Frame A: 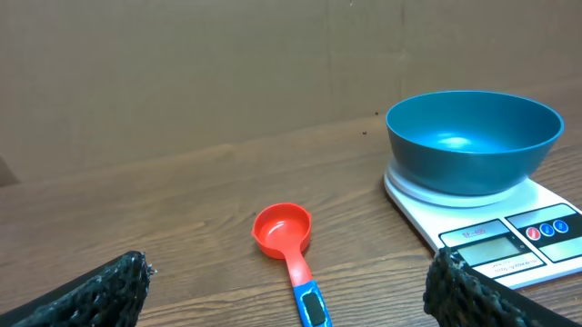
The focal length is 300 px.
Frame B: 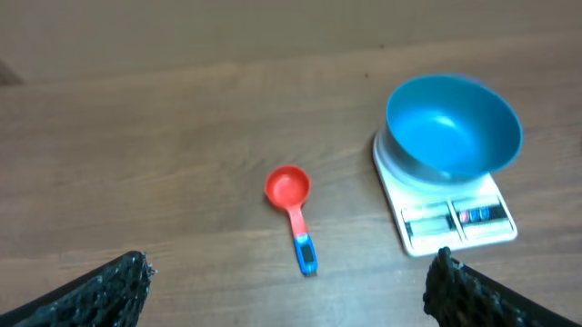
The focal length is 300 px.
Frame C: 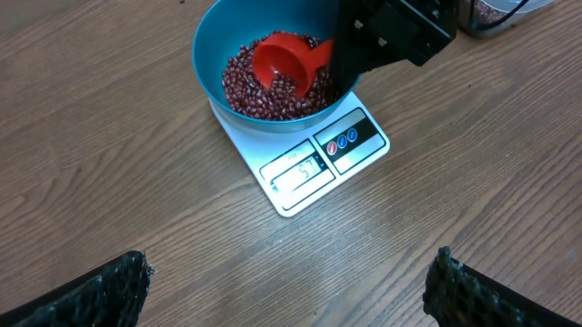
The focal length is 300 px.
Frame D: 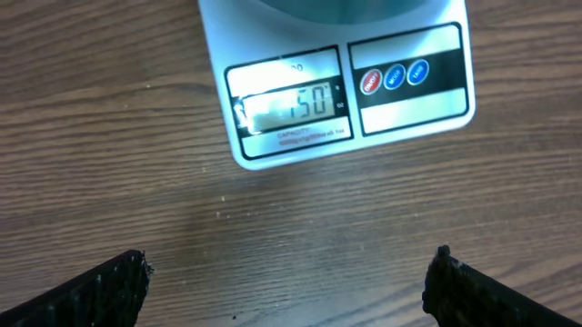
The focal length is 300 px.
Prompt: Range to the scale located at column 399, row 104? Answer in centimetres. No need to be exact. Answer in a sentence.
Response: The scale located at column 399, row 104 appears at a camera distance of 18 cm.

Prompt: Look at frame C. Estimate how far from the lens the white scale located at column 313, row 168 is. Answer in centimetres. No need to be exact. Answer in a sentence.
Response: The camera is separated from the white scale located at column 313, row 168 by 33 cm.

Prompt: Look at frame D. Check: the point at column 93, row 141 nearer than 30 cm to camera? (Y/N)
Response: Y

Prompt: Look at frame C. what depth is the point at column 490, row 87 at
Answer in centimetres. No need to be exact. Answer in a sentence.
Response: In camera coordinates, the point at column 490, row 87 has a depth of 38 cm.

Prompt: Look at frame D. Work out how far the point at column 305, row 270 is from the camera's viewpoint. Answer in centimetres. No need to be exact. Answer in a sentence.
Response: The scene depth at the point at column 305, row 270 is 20 cm.

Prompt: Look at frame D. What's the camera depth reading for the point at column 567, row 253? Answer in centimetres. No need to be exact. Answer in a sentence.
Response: The camera is separated from the point at column 567, row 253 by 20 cm.

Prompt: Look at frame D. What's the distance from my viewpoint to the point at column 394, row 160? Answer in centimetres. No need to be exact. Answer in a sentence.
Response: The scene depth at the point at column 394, row 160 is 20 cm.

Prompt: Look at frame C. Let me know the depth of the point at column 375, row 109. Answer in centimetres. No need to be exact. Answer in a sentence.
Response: The camera is separated from the point at column 375, row 109 by 37 cm.

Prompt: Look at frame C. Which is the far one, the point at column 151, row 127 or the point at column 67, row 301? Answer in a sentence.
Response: Of the pair the point at column 151, row 127 and the point at column 67, row 301, the one farther out is the point at column 151, row 127.

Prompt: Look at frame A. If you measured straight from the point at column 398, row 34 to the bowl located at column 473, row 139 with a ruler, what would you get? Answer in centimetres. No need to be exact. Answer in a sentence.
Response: As the crow flies, the point at column 398, row 34 to the bowl located at column 473, row 139 is 28 cm.

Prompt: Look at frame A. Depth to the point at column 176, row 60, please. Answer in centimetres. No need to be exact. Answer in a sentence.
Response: Judging by eye, the point at column 176, row 60 is 53 cm from the camera.

